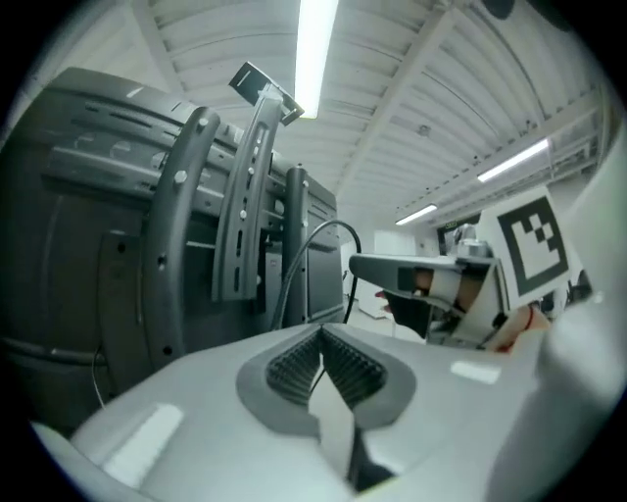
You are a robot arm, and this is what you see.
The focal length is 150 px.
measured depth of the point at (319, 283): 518 mm
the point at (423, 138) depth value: 1305 mm
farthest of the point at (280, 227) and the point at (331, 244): the point at (331, 244)
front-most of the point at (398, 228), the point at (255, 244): the point at (255, 244)
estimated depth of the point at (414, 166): 1802 mm
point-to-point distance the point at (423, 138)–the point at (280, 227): 2148 mm
